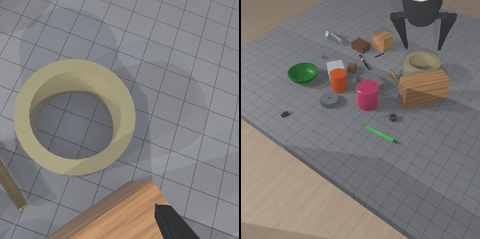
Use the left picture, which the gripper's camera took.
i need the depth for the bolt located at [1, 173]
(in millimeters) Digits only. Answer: 195
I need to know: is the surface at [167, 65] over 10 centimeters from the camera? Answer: Yes.
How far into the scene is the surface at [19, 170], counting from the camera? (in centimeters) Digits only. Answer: 21.1
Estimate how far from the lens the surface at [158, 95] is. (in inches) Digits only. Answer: 10.4
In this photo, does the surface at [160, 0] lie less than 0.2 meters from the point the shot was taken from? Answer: No.
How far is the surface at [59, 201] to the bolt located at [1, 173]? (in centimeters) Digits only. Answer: 5.9
